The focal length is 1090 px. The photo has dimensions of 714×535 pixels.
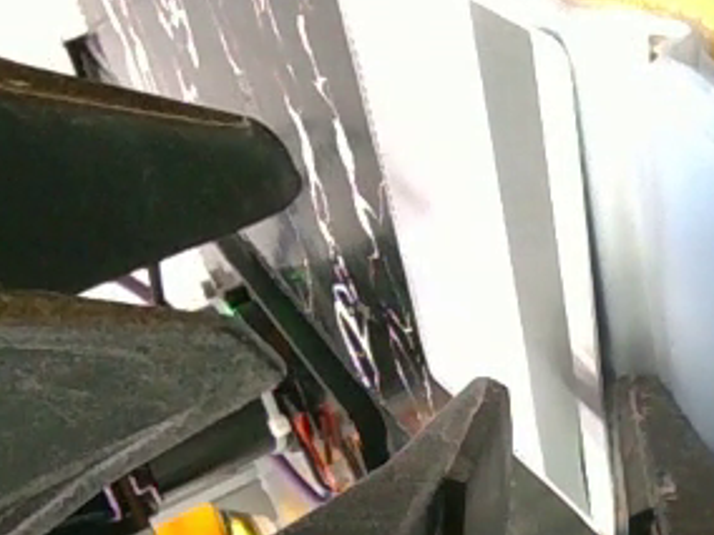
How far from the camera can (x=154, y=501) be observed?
40.6 cm

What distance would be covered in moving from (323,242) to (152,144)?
0.448 ft

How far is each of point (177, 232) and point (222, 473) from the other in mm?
243

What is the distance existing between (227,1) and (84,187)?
131 mm

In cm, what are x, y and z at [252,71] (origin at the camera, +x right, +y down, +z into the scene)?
(-2.6, -5.2, 30.3)

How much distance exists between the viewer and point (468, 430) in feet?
0.404

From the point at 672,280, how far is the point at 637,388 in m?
0.023

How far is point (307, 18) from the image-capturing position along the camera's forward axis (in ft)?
0.778

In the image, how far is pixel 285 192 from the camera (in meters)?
0.183

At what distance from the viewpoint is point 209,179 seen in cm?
18.1

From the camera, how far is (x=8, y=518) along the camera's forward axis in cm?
16.3

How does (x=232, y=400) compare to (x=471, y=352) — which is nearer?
(x=232, y=400)

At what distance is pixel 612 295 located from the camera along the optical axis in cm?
12.9

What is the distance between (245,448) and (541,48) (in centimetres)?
32.0

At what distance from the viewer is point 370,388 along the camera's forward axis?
333mm

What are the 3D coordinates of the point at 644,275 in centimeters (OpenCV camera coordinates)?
(3.2, 0.1, 11.8)

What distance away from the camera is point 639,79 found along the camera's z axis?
4.00 inches

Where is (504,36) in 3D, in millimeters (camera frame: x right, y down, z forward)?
(17, -26, 124)

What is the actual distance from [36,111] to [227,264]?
0.996 ft
